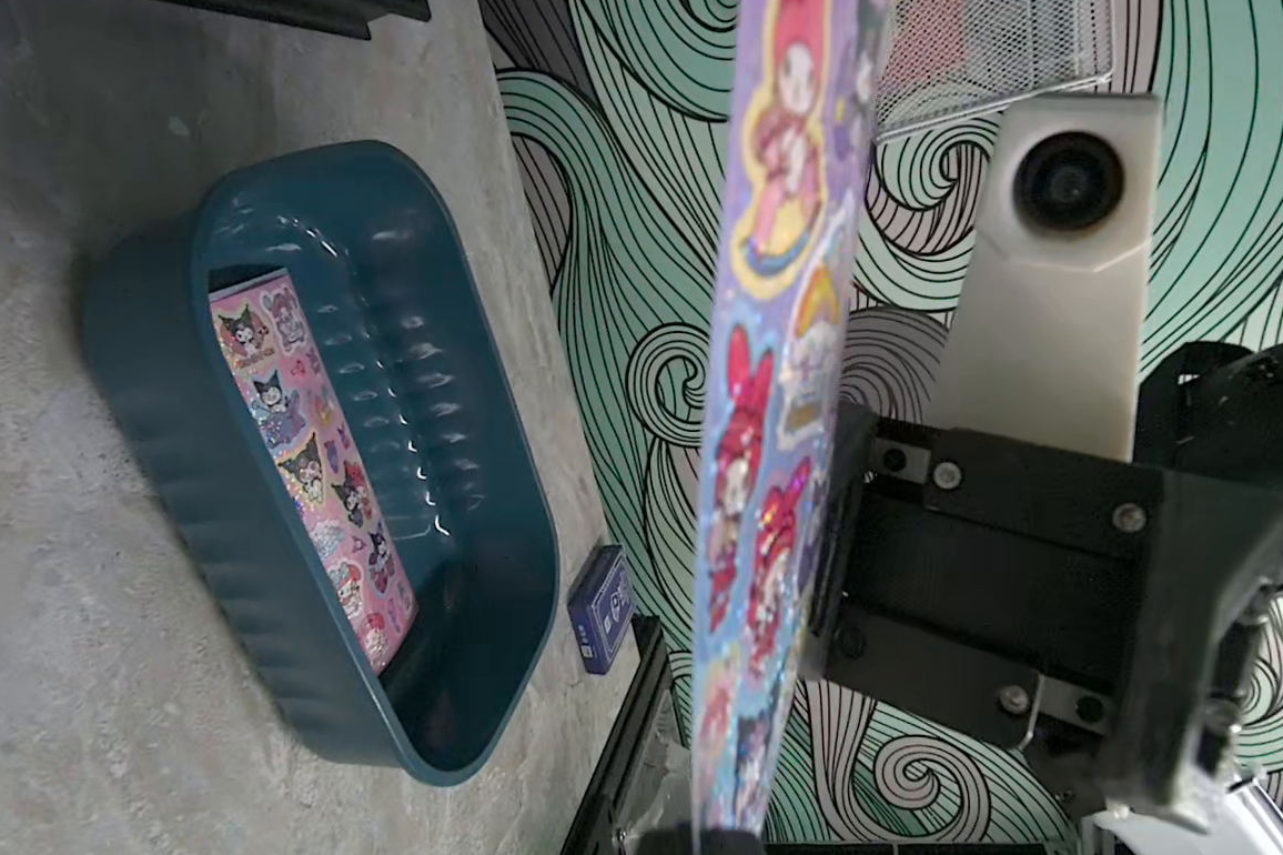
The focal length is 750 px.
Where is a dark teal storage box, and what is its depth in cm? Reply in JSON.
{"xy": [335, 215], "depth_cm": 34.4}
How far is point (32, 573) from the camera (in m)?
0.230
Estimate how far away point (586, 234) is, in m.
0.670
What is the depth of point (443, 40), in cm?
50.4
